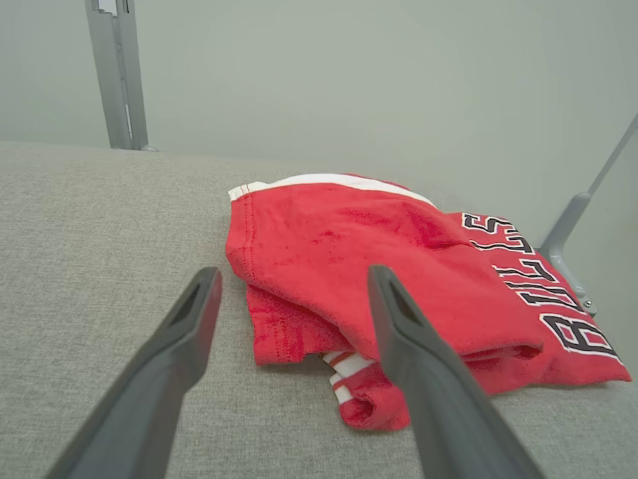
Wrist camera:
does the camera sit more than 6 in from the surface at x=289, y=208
Yep
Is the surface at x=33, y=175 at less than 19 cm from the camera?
Nope
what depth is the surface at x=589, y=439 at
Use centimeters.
That's 21.3 cm.
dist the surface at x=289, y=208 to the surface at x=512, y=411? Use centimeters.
roughly 17.8 cm
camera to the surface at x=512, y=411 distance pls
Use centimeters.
21.5 cm, roughly.
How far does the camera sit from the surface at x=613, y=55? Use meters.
0.678 m or so.
